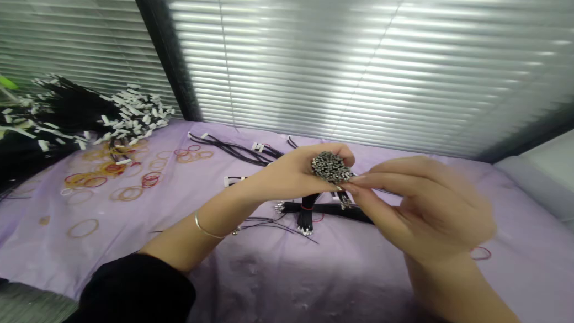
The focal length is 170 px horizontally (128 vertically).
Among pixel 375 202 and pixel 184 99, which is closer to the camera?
pixel 375 202

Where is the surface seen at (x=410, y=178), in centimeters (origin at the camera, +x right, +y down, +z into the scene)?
(7.6, 1.4, 11.5)

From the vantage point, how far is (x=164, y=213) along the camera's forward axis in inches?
12.78

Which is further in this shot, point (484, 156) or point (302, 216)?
point (484, 156)

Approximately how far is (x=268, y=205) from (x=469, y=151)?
2.443 ft

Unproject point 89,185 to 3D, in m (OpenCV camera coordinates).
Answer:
(-0.449, 0.073, 0.355)

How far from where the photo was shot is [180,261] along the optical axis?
7.56 inches

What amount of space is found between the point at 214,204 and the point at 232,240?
0.174m

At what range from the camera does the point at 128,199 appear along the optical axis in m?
0.340

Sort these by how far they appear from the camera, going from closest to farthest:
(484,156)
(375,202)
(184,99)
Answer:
(375,202), (184,99), (484,156)

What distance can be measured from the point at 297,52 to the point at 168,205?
57.3 cm

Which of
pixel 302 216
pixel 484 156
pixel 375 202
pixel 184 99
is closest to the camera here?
pixel 375 202

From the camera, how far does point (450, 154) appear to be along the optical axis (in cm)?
66.8

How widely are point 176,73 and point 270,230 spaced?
0.617 meters

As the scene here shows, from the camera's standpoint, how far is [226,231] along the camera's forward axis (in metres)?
0.197

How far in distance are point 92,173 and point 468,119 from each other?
3.336ft

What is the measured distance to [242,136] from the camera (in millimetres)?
567

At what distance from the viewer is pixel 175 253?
0.624 ft

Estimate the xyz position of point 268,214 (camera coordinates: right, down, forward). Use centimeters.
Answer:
(-3.8, 14.4, 35.5)

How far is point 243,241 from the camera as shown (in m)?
0.305

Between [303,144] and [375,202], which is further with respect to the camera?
[303,144]

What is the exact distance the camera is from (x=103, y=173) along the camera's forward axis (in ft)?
1.263

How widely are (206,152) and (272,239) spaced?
14.05 inches
